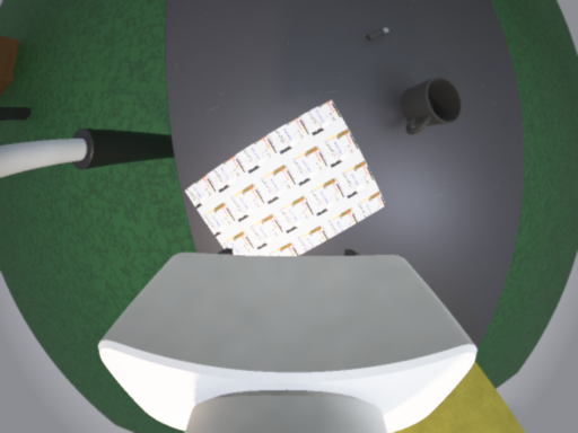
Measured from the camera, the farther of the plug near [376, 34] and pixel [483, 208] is pixel [483, 208].
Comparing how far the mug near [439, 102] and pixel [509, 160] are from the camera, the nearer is the mug near [439, 102].
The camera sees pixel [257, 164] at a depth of 37 cm.
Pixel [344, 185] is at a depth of 38 cm.
